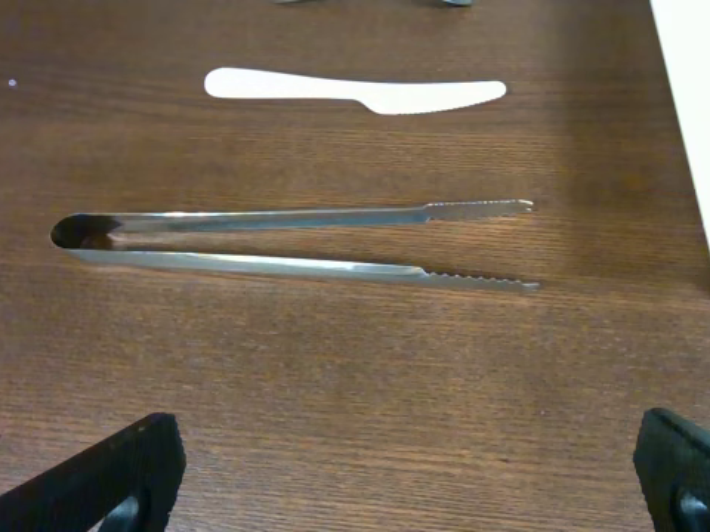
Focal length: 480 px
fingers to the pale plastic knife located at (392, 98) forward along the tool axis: 211mm
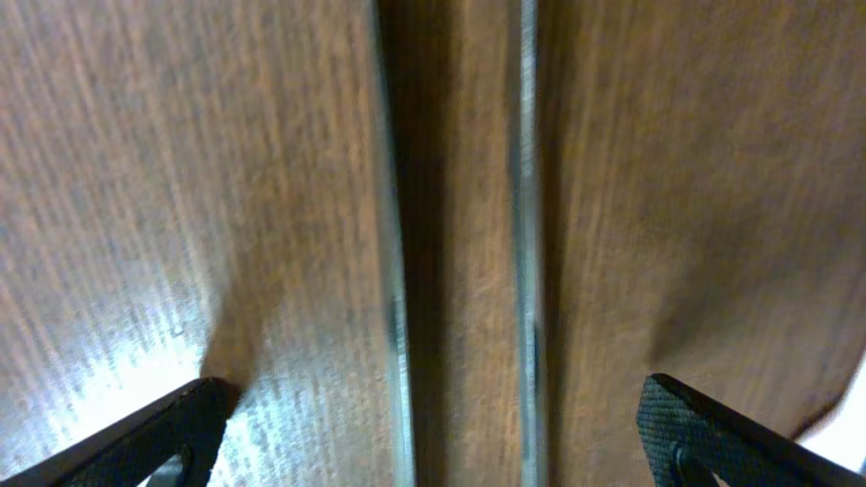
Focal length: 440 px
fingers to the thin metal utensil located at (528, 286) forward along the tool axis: 10mm
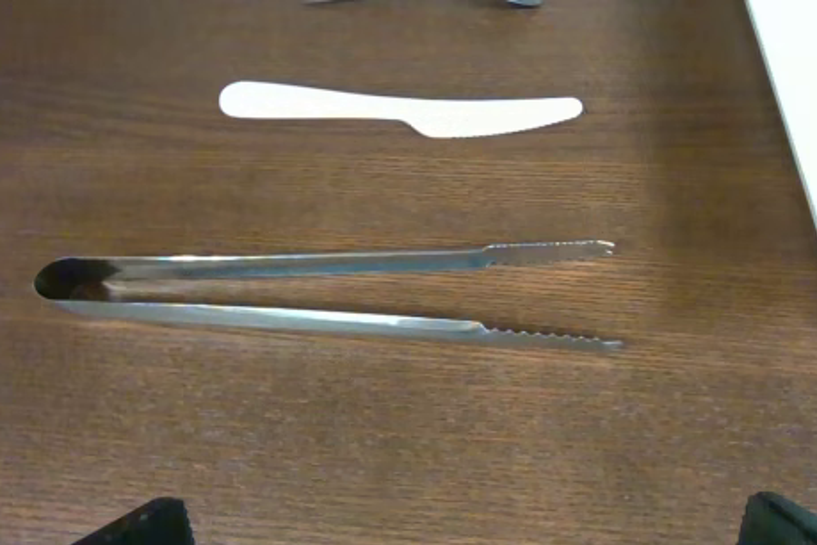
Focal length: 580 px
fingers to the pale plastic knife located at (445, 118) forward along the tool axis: 210mm
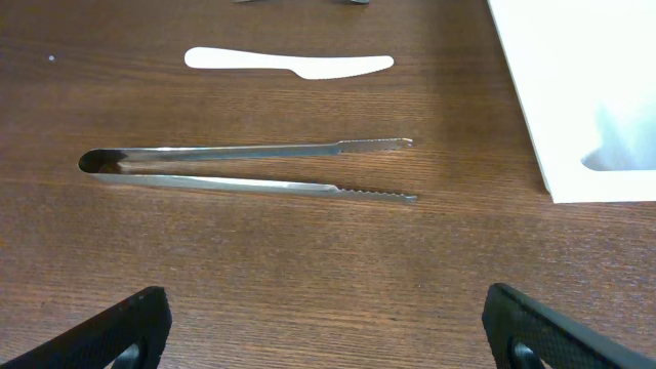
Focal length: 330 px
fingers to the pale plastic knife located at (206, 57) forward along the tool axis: 234mm
